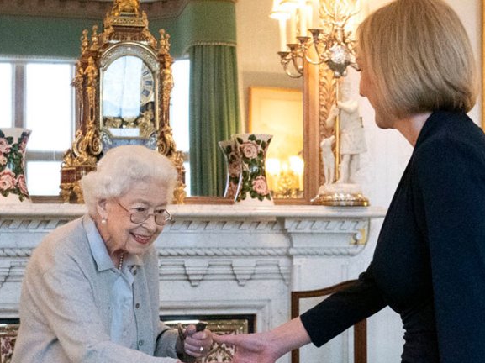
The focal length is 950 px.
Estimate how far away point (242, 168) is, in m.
4.258
